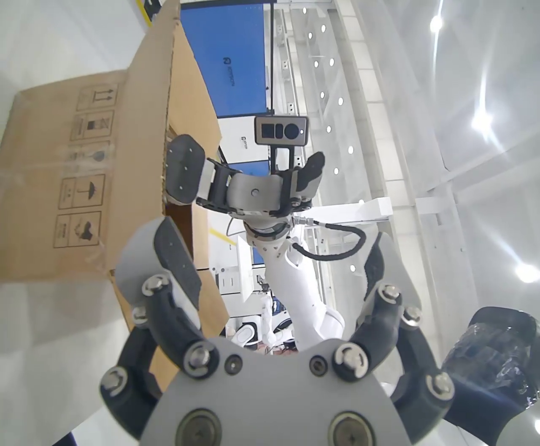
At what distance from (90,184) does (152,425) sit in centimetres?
23.6

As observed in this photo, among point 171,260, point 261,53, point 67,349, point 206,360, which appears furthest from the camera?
point 261,53

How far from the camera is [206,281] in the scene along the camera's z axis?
411 mm

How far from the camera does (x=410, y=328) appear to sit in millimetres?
74

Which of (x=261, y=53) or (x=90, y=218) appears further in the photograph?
(x=261, y=53)

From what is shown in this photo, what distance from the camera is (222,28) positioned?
1.838 m

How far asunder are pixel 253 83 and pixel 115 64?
5.257 feet

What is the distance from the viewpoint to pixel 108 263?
7.08 inches

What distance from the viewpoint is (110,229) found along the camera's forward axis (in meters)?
0.183

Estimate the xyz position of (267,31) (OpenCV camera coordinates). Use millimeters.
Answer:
(-85, -1920, 1928)

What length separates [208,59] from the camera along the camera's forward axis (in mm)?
2124

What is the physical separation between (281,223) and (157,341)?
0.636 feet

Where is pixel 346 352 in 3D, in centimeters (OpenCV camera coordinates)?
(2.1, 3.8, 5.8)

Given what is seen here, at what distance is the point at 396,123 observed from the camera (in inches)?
191.08

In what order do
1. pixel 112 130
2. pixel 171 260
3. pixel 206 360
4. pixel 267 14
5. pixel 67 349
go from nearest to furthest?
pixel 206 360, pixel 171 260, pixel 112 130, pixel 67 349, pixel 267 14

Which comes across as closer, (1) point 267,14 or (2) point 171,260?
(2) point 171,260

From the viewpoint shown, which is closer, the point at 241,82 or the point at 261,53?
the point at 261,53

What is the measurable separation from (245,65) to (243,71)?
0.235ft

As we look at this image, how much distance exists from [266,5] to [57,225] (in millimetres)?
2468

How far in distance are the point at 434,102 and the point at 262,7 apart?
3996 mm

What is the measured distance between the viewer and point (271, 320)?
6.364 ft

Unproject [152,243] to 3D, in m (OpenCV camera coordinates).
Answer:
(-0.052, 0.009, 0.084)

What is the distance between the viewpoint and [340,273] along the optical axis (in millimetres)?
6797
